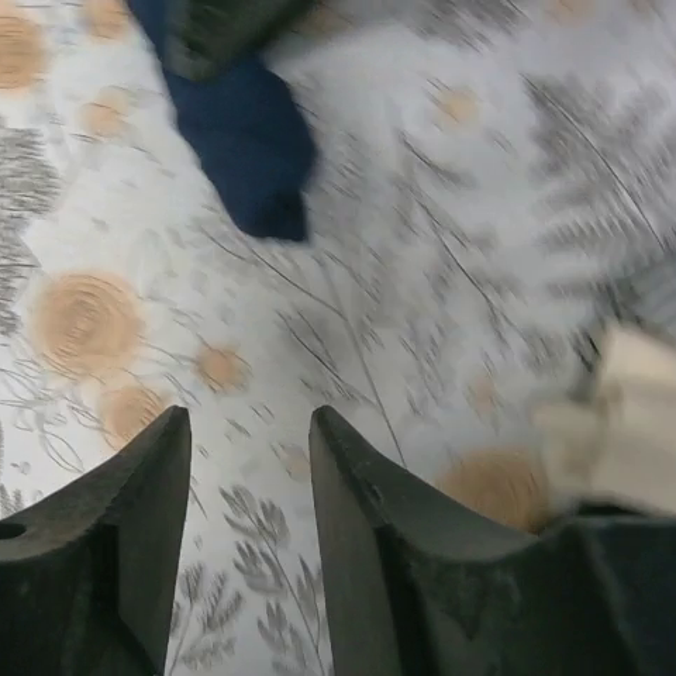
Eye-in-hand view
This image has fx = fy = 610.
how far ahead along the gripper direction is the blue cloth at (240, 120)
4.9 in.
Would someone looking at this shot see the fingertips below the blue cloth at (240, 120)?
Yes.
